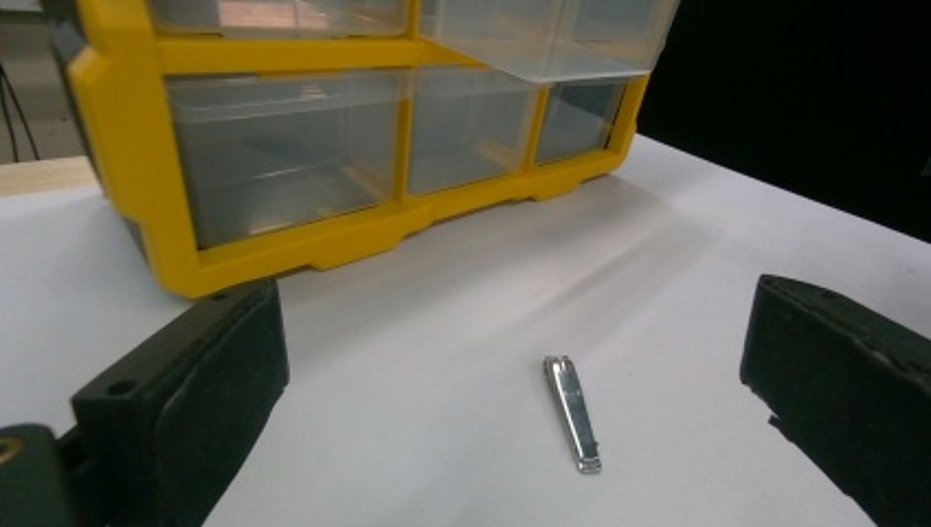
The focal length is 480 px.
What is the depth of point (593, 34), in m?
0.227
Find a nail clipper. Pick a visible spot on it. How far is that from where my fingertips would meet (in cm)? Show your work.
Where the fingertips would meet: at (506, 295), depth ≈ 11.4 cm
Nail clipper: at (571, 411), depth ≈ 21.1 cm
Forward = object depth - fingertip depth = 21.1 - 11.4 = 9.7 cm
Right of the fingertips ≈ 3.7 cm
Down from the fingertips ≈ 5.8 cm
Distance = √(forward² + right² + down²) = √(9.7² + 3.7² + 5.8²) = 11.9 cm
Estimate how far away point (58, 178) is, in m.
0.336
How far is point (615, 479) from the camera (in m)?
0.194
